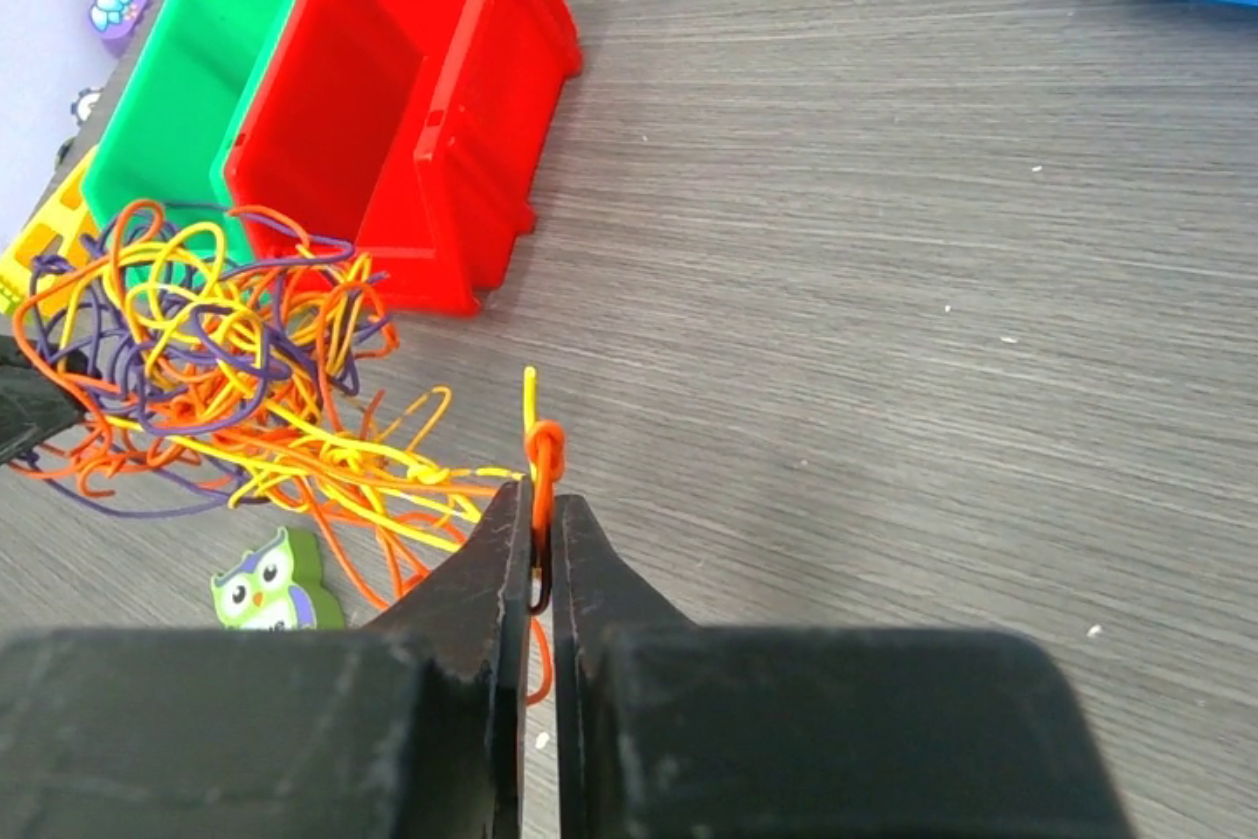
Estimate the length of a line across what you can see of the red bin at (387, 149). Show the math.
Real size ~ 13.0 cm
Opposite edges: (259, 88), (534, 170)
Size in the image = sqrt((534 - 259)**2 + (170 - 88)**2) = 287 px
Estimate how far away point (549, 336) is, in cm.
32.5
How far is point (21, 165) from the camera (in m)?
0.641
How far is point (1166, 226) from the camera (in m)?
0.232
